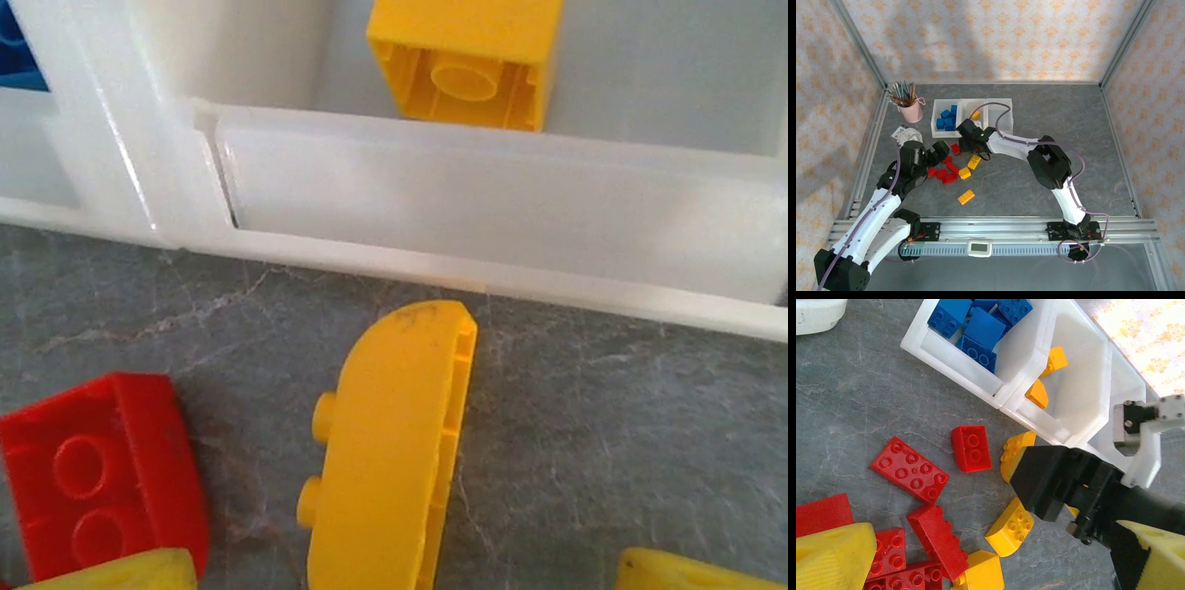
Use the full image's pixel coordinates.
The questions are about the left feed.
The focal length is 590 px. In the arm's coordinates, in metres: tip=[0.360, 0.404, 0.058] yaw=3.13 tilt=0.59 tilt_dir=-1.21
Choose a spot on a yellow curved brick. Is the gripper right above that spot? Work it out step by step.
Yellow curved brick: pixel (384, 484)
Where the gripper would land: (412, 570)
Offset right in the picture ≈ -0.005 m
Offset up in the picture ≈ 0.014 m
Picture right, in the arm's axes = (cos(yaw), sin(yaw)) = (cos(3.13), sin(3.13)) = (-1.000, 0.012)
Picture up, in the arm's axes = (-sin(yaw), cos(yaw)) = (-0.012, -1.000)
Move = offset right * picture right + offset up * picture up = -0.005 * (-1.000, 0.012) + 0.014 * (-0.012, -1.000) = (0.005, -0.014) m
Goal = tip + move = (0.360, 0.404) + (0.005, -0.014) = (0.365, 0.390) m
Length of the move = sqrt(0.005^2 + (-0.014)^2) = 0.015 m
Lined up (within 0.02 m)? 0.015 < 0.02, so yes
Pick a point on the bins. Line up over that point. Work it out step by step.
Bins: pixel (518, 166)
Where the gripper would land: (412, 570)
Offset right in the picture ≈ 0.019 m
Offset up in the picture ≈ 0.061 m
Picture right, in the arm's axes = (cos(yaw), sin(yaw)) = (cos(3.13), sin(3.13)) = (-1.000, 0.012)
Picture up, in the arm's axes = (-sin(yaw), cos(yaw)) = (-0.012, -1.000)
Move = offset right * picture right + offset up * picture up = 0.019 * (-1.000, 0.012) + 0.061 * (-0.012, -1.000) = (-0.020, -0.061) m
Goal = tip + move = (0.360, 0.404) + (-0.020, -0.061) = (0.340, 0.343) m
Length of the move = sqrt((-0.020)^2 + (-0.061)^2) = 0.064 m
Lined up already (within 0.02 m)? 0.064 >= 0.02, so no
